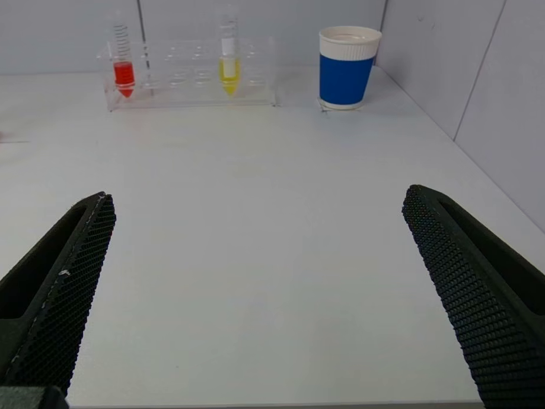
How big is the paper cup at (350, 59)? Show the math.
True span ~ 10.9 cm
Endpoints: (350, 26), (350, 108)
Apparent span = 108 - 26 = 82 px
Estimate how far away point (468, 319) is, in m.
0.09
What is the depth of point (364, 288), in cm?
28.1
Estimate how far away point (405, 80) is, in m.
0.56
